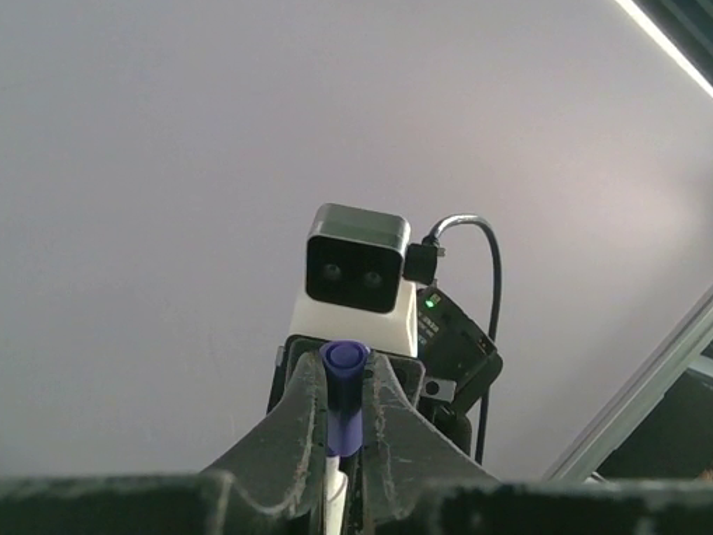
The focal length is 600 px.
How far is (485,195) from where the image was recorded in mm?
730

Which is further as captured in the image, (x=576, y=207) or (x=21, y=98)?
(x=576, y=207)

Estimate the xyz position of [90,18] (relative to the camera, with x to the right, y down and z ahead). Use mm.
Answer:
(-292, -272, 668)

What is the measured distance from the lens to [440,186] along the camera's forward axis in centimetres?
72.4

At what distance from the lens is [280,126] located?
0.699 m

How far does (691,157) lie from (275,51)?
52.1cm

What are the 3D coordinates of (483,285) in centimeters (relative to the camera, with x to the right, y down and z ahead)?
(15.6, 2.2, 73.9)

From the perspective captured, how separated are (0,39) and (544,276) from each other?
2.226ft

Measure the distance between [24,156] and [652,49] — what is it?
0.741 meters

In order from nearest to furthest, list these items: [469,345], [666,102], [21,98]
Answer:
[469,345] < [21,98] < [666,102]

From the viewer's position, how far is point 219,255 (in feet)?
2.321

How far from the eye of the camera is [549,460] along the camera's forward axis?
77.6 centimetres

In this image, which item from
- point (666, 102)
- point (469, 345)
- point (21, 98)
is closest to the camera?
point (469, 345)

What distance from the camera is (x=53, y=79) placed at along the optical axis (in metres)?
0.671

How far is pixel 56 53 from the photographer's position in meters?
0.669

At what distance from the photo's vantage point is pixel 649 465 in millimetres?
848

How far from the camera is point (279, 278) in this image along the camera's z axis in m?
0.717

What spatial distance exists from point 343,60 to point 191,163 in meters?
0.210

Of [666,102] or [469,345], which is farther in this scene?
[666,102]

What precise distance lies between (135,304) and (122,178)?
14.6cm

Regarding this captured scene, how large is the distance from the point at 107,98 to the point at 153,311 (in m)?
0.245

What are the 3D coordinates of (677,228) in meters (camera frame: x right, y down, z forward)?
(0.404, -0.048, 0.758)
